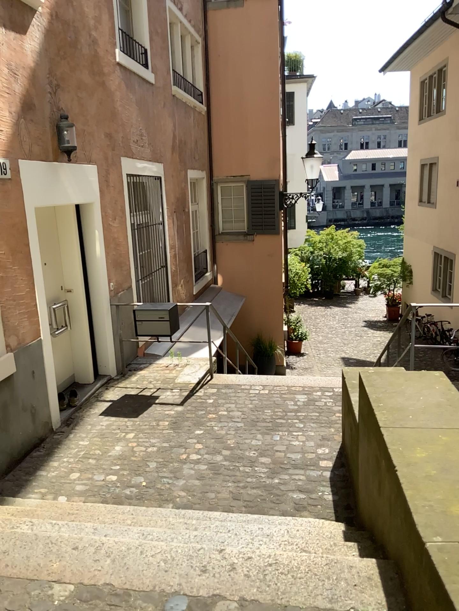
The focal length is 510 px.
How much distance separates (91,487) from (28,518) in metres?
1.24

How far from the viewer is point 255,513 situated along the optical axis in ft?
10.9

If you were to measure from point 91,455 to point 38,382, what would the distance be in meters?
0.79

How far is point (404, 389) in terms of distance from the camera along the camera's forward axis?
2.82m

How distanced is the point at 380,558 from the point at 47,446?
311 centimetres

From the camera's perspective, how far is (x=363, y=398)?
2.86 meters

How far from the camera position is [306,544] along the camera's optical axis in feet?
7.56

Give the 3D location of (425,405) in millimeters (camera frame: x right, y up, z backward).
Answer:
(993, -520, -2588)

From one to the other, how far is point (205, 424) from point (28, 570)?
108 inches

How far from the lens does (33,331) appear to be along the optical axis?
4.27 m

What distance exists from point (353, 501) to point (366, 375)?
1.00 meters

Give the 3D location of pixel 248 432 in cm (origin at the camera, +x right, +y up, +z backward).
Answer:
(16, -116, -457)

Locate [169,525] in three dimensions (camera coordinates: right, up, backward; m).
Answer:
(-0.31, -1.12, -2.56)

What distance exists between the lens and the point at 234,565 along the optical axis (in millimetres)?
2072

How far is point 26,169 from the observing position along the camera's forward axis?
4492mm

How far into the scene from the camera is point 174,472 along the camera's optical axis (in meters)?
3.90

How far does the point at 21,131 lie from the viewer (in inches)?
164

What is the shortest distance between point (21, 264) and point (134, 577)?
289 cm
